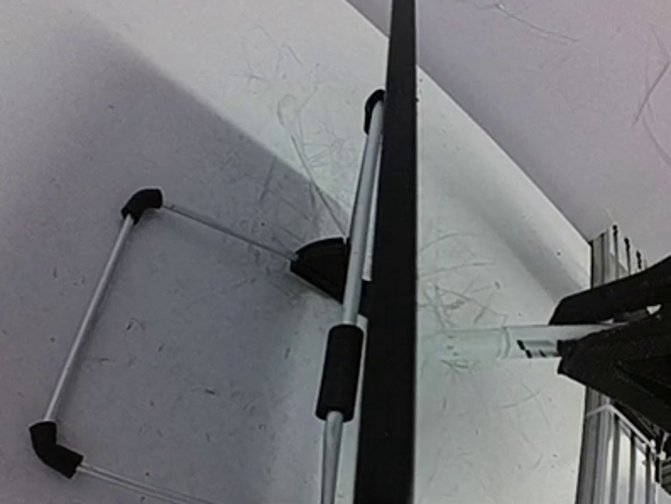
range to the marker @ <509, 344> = 16.1 centimetres.
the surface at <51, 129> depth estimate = 29.2 centimetres.
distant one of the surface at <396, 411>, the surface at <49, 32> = The surface at <49, 32>.
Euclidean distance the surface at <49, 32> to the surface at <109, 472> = 27.4 centimetres.
